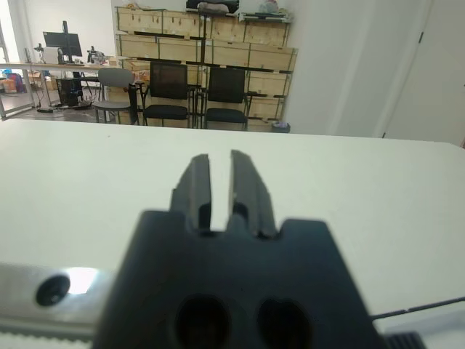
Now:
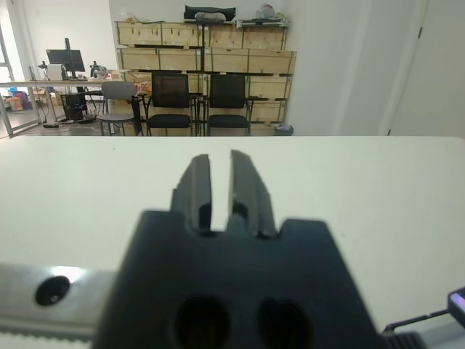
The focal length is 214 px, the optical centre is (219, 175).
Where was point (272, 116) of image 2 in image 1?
[269, 113]
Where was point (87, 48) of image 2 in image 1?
[85, 32]
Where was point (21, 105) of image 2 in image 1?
[15, 88]
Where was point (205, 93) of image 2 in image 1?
[204, 85]
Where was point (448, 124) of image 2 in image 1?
[442, 130]
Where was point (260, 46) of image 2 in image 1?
[262, 41]
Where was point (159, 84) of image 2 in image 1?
[157, 74]
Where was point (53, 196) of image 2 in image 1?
[45, 181]
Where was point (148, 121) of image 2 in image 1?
[145, 111]
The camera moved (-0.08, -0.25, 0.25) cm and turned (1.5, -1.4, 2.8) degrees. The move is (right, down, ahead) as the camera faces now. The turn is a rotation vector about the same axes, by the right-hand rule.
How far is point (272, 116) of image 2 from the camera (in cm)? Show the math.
In image 1: (269, 113)
Lens distortion: small
With the camera's turn undone = (269, 113) rotated by (-1.5, 1.4, -2.8) degrees = (271, 116)
Shift in x = 271 - 272 = -1 px, too small to triangulate
Depth ≈ 252.7 cm
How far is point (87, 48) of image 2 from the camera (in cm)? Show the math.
In image 1: (85, 32)
Lens distortion: small
With the camera's turn undone = (85, 32) rotated by (-1.5, 1.4, -2.8) degrees = (88, 48)
Shift in x = 88 - 87 = 1 px, too small to triangulate
Depth ≈ 311.1 cm
